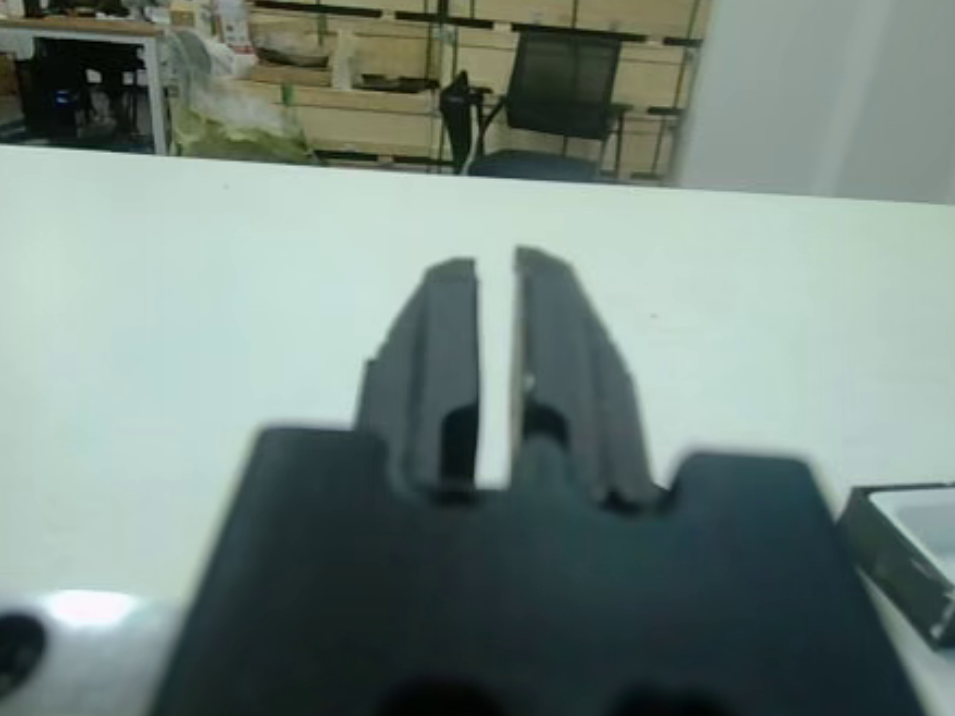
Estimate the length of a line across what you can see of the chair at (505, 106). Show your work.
Real size ~ 78.2 cm
Edge pixels: (440, 106), (621, 106)
Size in pixels = 621 - 440 = 181 px
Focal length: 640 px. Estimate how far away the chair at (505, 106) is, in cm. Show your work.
Distance = focal length * real size / size in pixels = 640 * 78.2 / 181 = 276.5 cm
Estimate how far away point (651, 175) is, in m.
3.094
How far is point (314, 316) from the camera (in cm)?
36.3
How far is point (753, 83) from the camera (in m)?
2.818
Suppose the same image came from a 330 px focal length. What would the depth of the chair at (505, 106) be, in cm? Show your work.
Distance = focal length * real size / size in pixels = 330 * 78.2 / 181 = 142.6 cm
